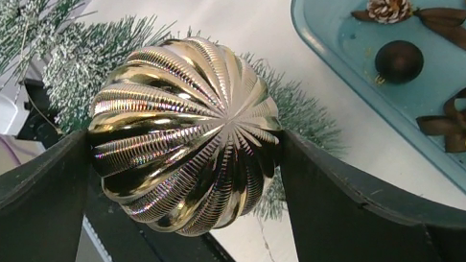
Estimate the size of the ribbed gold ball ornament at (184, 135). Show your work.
True size ≈ 6.9 cm
Opposite edges: (154, 47), (216, 228)
Apparent size = √((216 − 154)² + (228 − 47)²) = 191 px
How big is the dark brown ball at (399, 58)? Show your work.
True size ≈ 4.6 cm
Opposite edges: (399, 40), (399, 83)
Apparent size = 83 − 40 = 43 px
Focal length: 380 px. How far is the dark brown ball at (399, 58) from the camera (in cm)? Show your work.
Distance = focal length × true size ÷ apparent size = 380 × 4.6 ÷ 43 = 40.7 cm
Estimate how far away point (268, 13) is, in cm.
55.3
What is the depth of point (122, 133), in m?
0.128
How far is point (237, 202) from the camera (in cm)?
13.0
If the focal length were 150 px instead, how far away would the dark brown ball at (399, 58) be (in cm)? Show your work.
Distance = focal length × true size ÷ apparent size = 150 × 4.6 ÷ 43 = 16.0 cm
